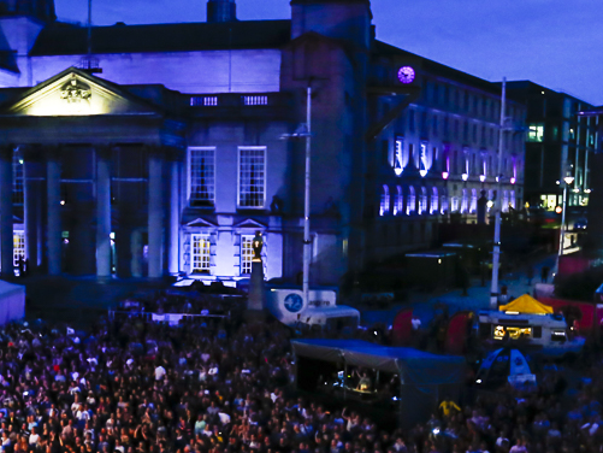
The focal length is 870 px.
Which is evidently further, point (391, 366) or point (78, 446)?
point (391, 366)

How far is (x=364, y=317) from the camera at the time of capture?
3676cm

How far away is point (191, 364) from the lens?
67.7ft

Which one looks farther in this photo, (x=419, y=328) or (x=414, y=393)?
(x=419, y=328)

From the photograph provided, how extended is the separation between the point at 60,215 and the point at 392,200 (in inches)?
894

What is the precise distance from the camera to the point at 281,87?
49.8 m

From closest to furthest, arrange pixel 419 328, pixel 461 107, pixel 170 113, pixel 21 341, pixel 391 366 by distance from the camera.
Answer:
pixel 391 366, pixel 21 341, pixel 419 328, pixel 170 113, pixel 461 107

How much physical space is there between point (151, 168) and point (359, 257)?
14.1 m

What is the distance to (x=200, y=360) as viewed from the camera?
20.7 metres

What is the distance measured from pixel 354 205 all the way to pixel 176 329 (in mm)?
26308

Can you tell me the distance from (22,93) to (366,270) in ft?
70.3

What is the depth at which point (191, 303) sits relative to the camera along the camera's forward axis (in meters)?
32.9

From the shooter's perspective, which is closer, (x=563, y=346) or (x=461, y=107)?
(x=563, y=346)

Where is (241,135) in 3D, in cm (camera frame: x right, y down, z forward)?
(-334, -490, 4772)

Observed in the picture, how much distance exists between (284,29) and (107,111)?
14994mm

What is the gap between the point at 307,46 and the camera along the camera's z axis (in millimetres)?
47477

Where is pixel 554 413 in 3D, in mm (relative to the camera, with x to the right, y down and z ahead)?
(4738, 3541, 16496)

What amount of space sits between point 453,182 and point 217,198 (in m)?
30.8

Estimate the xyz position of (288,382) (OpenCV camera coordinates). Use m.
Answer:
(-0.33, 3.74, 20.61)

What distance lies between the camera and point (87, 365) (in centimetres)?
2086

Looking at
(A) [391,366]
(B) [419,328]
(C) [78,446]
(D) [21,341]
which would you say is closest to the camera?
(C) [78,446]

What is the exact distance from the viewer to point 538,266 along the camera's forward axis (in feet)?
202

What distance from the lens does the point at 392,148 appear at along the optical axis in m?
59.8
